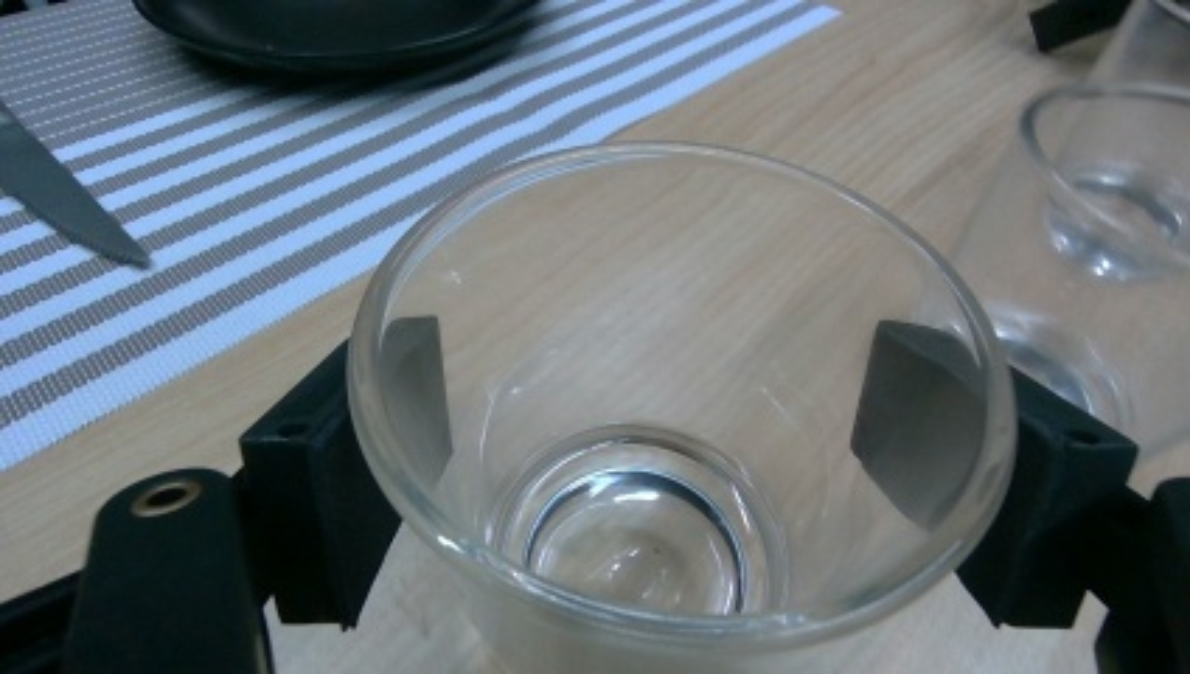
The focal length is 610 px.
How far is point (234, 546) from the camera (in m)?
0.056
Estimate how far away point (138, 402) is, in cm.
17.6
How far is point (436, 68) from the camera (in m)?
0.306
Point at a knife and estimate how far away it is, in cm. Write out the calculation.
Pixel: (37, 181)
Edge pixels: (40, 218), (78, 181)
Size in pixels = √((78 - 40)² + (218 - 181)²) = 53 px
Physical size ≈ 2.0 cm
Depth = focal length · physical size / size in pixels = 610 · 2.0 / 53 = 23.0 cm
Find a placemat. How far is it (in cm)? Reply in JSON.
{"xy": [265, 181], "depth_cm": 24.3}
